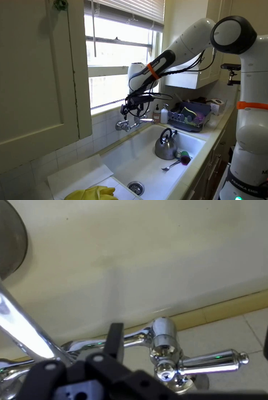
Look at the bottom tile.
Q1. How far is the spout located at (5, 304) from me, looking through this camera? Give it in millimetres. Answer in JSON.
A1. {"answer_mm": 200}

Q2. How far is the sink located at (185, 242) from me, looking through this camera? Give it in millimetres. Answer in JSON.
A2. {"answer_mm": 543}

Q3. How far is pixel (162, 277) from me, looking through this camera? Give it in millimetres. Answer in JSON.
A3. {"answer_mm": 521}

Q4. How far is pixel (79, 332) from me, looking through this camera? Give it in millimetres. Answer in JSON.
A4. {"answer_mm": 485}

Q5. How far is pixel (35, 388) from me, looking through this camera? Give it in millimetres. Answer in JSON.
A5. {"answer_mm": 95}

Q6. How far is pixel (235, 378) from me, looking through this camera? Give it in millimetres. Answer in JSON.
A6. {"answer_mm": 317}

